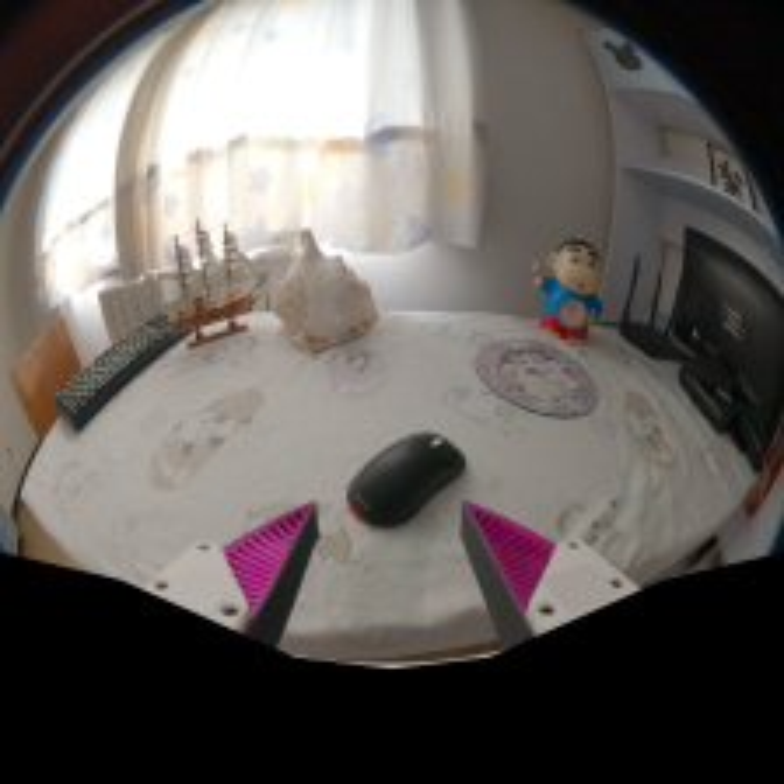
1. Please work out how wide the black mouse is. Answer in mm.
61
